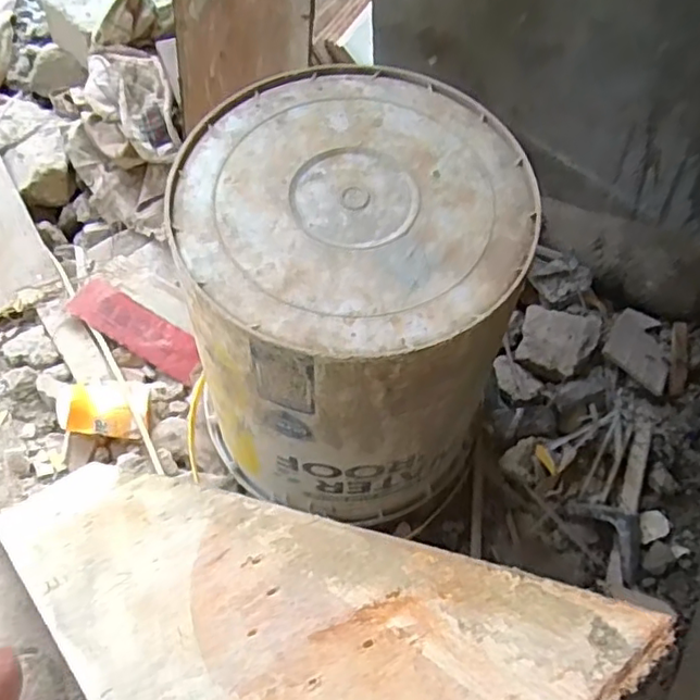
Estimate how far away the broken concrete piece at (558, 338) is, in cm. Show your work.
Edges: (522, 324), (598, 344)
Real size ≈ 9.5 cm
Size in pixels = √((598 - 522)² + (344 - 324)²) = 79 px
Focal length ≈ 670 px
Depth = focal length × real size / size in pixels = 670 × 9.5 / 79 = 80.6 cm
